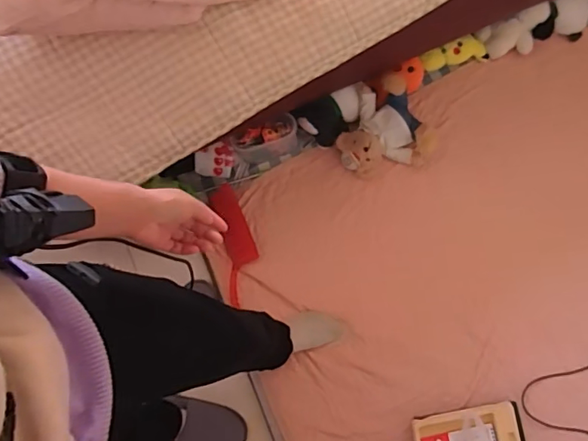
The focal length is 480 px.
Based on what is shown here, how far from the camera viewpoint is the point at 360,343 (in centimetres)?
125.9

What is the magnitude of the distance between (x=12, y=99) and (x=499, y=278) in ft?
4.06

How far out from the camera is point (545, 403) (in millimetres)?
1131

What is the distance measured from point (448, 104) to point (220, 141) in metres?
0.70

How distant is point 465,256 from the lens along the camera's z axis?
134.9 cm

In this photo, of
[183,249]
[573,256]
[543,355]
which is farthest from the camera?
[573,256]

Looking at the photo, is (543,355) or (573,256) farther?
(573,256)

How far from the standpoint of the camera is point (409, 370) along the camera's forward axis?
3.994 ft

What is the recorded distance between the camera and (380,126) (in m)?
1.36

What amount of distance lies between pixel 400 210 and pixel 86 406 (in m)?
1.04

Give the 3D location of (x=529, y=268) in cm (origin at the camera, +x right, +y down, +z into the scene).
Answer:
(69.4, 14.3, 131.2)

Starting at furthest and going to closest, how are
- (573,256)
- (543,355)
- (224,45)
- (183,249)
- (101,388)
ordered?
(573,256) → (543,355) → (224,45) → (183,249) → (101,388)

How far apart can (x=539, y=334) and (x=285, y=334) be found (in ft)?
2.23

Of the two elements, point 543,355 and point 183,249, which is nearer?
point 183,249

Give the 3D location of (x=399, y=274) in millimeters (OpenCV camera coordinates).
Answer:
(306, 154, 1345)

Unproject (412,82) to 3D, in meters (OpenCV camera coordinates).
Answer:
(0.368, -0.430, 1.425)

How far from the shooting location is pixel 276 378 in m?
1.29

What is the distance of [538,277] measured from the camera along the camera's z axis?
128.8 cm

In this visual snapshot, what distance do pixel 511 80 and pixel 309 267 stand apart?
2.832ft

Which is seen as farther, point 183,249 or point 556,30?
point 556,30

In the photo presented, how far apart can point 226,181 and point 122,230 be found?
92.6 cm

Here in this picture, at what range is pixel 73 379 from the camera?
51.8 centimetres

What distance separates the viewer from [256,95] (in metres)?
1.06
